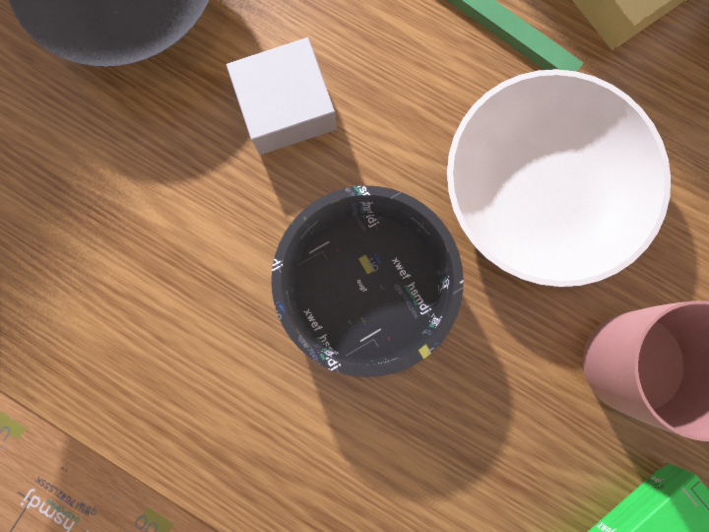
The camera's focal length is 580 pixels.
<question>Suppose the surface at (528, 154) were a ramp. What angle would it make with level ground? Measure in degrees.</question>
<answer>0°.</answer>
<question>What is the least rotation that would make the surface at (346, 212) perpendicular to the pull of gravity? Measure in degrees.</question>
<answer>83°.</answer>
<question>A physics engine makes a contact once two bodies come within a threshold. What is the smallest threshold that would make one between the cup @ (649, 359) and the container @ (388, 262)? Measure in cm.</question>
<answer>7.4cm.</answer>
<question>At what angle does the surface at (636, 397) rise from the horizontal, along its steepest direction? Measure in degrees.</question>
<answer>90°.</answer>
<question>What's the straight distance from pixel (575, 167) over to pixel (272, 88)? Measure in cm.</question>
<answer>17.2cm.</answer>
